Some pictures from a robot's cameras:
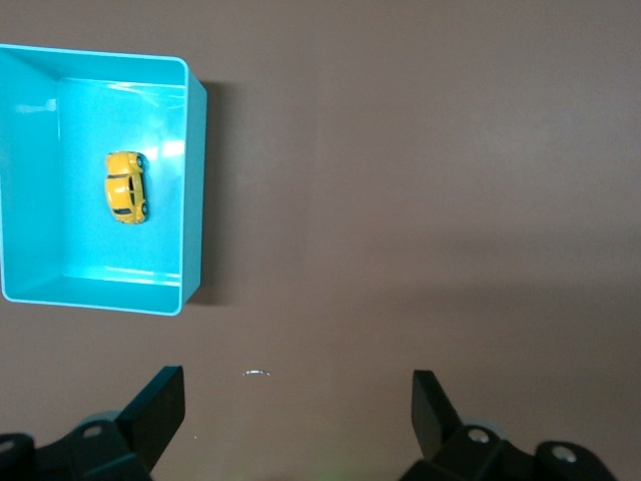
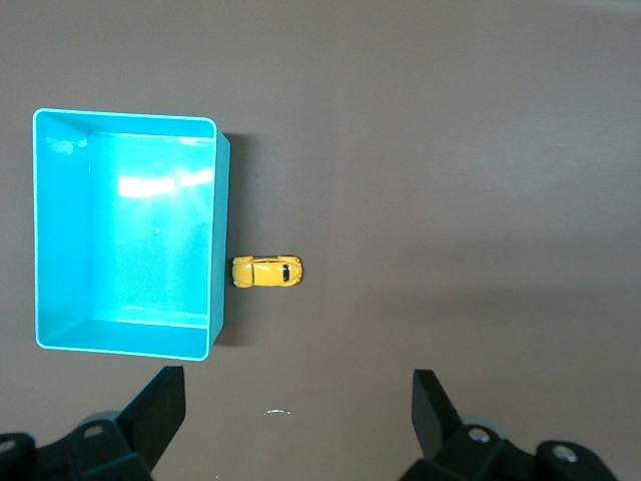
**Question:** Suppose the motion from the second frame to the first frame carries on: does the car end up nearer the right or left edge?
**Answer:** left

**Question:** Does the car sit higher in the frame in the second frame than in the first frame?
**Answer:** no

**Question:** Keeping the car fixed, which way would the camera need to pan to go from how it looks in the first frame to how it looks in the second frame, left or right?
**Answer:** left

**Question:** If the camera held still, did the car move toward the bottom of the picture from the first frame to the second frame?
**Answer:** yes

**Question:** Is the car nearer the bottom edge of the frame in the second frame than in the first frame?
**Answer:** yes

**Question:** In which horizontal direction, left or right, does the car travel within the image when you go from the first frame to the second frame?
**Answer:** right

